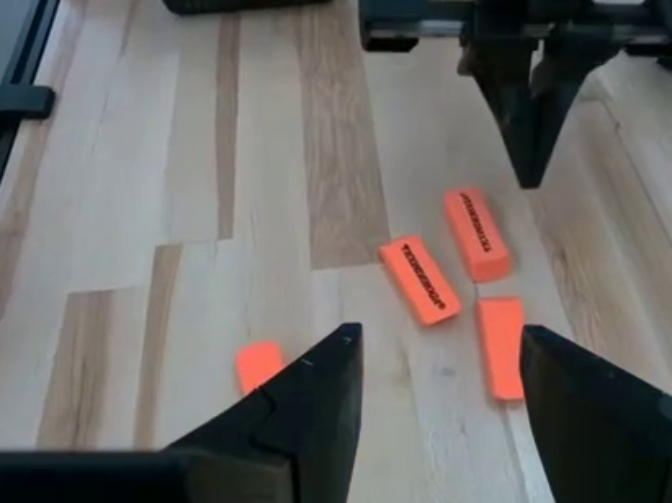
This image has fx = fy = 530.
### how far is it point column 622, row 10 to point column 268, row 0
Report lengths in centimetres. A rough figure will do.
27 cm

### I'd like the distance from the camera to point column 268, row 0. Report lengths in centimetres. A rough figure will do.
42 cm

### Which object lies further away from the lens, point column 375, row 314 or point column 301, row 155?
point column 301, row 155

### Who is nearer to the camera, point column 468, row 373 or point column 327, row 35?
point column 468, row 373

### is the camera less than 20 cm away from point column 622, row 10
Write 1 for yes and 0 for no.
0

